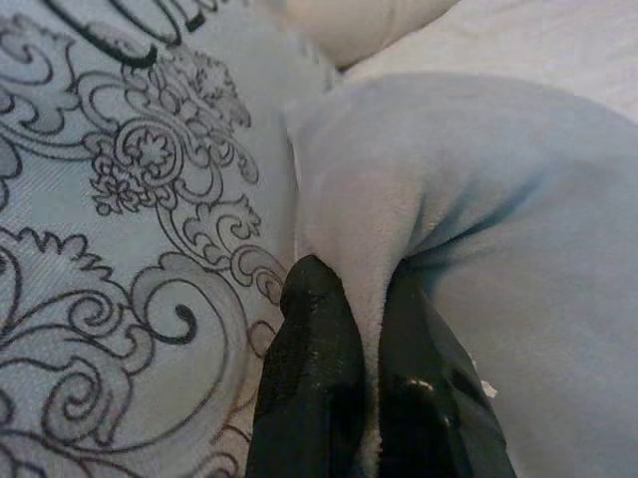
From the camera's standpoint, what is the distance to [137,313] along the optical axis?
0.094 meters

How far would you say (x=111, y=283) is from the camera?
0.096 m

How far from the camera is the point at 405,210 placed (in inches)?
3.13

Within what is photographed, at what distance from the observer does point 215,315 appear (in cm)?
10.6

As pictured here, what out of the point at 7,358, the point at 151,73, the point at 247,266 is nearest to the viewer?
the point at 7,358

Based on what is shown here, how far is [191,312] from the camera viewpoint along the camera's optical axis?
4.00 inches

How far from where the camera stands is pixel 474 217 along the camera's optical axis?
0.094m

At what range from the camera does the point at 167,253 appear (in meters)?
0.110

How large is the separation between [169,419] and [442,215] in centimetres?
7.3

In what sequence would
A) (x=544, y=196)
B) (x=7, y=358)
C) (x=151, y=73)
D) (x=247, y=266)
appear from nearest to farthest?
(x=7, y=358), (x=544, y=196), (x=247, y=266), (x=151, y=73)

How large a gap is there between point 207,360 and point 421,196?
0.063m

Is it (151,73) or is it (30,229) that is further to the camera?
(151,73)

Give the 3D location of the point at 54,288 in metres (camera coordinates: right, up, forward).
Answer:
(-0.059, -0.010, 0.089)

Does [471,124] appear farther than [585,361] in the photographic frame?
Yes

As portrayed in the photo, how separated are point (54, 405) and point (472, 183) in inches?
3.85

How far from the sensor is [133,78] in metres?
0.140

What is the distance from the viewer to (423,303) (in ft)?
0.226

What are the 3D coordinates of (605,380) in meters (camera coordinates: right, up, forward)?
(0.054, -0.027, 0.077)

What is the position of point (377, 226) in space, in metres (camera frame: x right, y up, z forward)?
(0.010, 0.003, 0.077)

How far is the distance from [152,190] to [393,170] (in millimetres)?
74

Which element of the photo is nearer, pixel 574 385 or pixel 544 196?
pixel 574 385

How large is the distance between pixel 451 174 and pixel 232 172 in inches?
3.30

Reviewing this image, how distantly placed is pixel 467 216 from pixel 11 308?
0.099m
